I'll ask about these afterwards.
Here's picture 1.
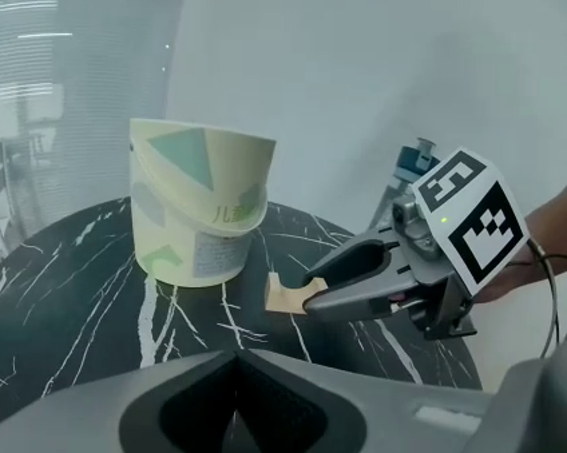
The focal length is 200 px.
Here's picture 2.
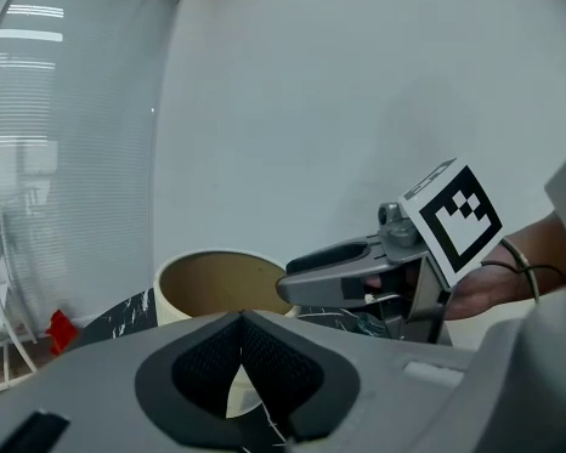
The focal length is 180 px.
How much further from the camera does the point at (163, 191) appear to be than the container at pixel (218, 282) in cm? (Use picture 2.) 67.5
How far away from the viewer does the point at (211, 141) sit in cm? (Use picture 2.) 83.2
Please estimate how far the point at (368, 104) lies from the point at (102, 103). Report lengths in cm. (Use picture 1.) 121.5
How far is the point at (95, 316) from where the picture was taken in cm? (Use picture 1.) 14.0
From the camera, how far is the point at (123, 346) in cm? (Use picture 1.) 13.0
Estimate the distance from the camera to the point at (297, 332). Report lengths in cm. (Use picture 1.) 22.2
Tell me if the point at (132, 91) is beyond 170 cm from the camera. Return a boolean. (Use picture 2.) False
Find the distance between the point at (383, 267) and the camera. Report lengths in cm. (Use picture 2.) 13.6
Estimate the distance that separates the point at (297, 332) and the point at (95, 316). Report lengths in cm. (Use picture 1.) 23.0
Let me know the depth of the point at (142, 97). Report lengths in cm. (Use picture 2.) 74.6
